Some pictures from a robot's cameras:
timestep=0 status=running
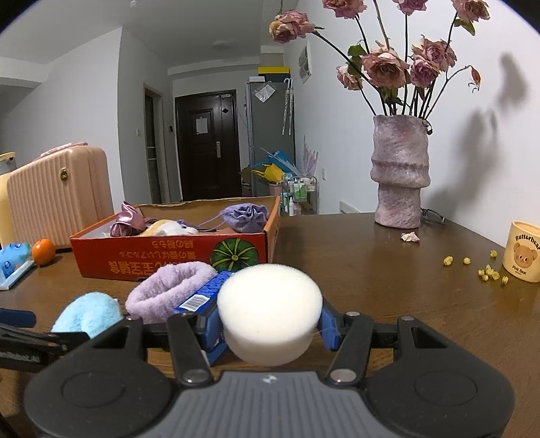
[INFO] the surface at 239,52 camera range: 10.7 ft
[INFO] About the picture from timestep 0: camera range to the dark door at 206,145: 14.4 ft
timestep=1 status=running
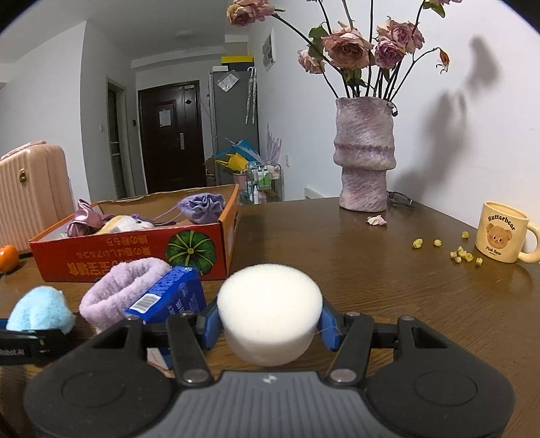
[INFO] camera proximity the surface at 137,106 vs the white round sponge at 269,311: the white round sponge at 269,311
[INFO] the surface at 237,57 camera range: 8.1 ft
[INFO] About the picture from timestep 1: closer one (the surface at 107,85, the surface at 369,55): the surface at 369,55
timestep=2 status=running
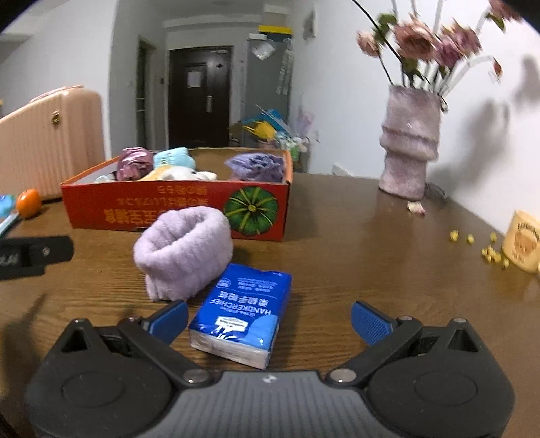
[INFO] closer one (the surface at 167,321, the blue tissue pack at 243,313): the surface at 167,321
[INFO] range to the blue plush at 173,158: 1.4 ft
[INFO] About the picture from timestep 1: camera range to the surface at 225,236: 0.9 ft
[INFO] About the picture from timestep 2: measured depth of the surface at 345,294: 0.7 ft
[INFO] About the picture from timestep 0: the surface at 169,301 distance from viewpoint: 0.6 ft
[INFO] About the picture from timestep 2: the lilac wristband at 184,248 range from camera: 0.6 ft
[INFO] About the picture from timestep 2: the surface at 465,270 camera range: 0.8 ft
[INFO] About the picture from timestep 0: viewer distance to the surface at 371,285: 1.0 ft
